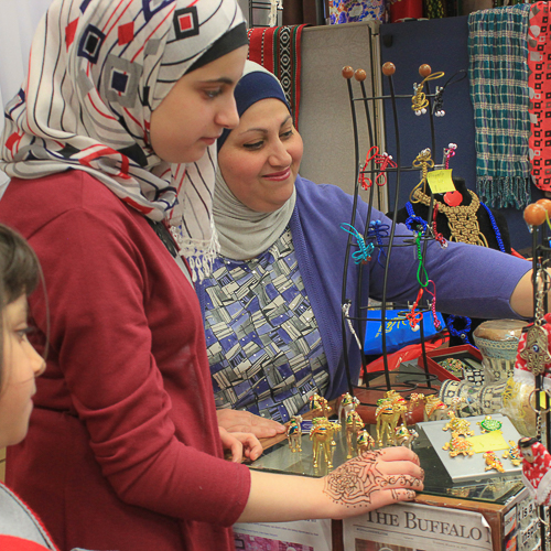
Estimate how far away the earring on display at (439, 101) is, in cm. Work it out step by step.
Endpoints: (438, 86), (439, 117)
Real size ≈ 5.5 cm
Size in pixels = sqrt((439 - 438)^2 + (117 - 86)^2) = 31 px
Focal length ≈ 690 px
Depth = focal length * real size / size in pixels = 690 * 5.5 / 31 = 122.4 cm
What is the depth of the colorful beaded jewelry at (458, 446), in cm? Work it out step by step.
Endpoints: (442, 447), (473, 447)
Real size ≈ 4.6 cm
Size in pixels = 473 - 442 = 31 px
Depth = focal length * real size / size in pixels = 690 * 4.6 / 31 = 102.4 cm
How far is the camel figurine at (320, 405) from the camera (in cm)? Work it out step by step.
Endpoints: (315, 393), (315, 417)
Real size ≈ 4.3 cm
Size in pixels = 417 - 393 = 24 px
Depth = focal length * real size / size in pixels = 690 * 4.3 / 24 = 123.6 cm
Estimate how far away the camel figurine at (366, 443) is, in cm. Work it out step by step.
Endpoints: (363, 428), (363, 452)
Real size ≈ 3.8 cm
Size in pixels = 452 - 428 = 24 px
Depth = focal length * real size / size in pixels = 690 * 3.8 / 24 = 109.2 cm
